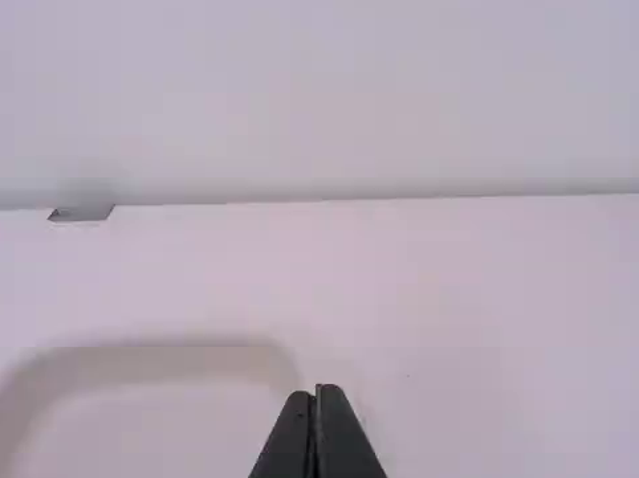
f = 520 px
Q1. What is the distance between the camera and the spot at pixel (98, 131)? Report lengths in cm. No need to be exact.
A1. 55 cm

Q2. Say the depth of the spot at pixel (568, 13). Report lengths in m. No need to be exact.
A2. 0.51 m

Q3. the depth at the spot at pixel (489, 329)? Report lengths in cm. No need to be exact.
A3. 40 cm

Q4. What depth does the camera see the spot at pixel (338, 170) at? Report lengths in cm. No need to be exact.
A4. 58 cm

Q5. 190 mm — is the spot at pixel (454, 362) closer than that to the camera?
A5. No

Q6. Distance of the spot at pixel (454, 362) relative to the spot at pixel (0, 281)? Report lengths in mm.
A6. 389 mm

